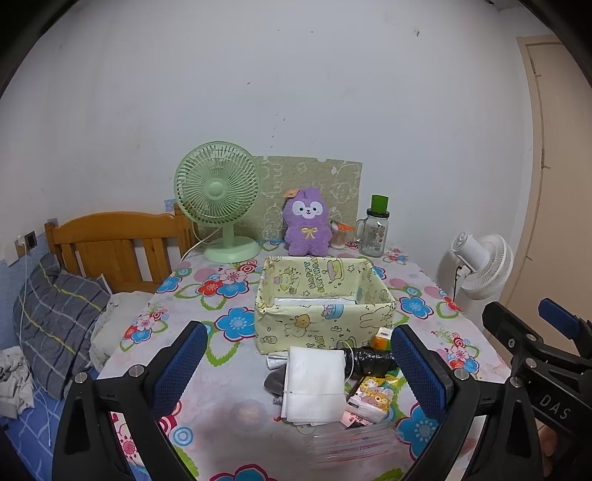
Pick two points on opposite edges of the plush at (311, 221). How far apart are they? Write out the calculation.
Physical size ~ 12.8 cm
Endpoints: (286, 224), (328, 220)
Size in the image = sqrt((328 - 286)**2 + (224 - 220)**2) = 42 px
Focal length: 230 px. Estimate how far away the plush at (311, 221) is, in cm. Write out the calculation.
Distance from the camera = focal length * physical size / size in the image = 230 * 12.8 / 42 = 70.1 cm
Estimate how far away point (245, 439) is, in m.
0.20
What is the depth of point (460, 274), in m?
0.74
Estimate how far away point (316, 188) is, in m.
0.73
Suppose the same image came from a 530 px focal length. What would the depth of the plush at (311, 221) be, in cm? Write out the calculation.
Distance from the camera = focal length * physical size / size in the image = 530 * 12.8 / 42 = 161.5 cm
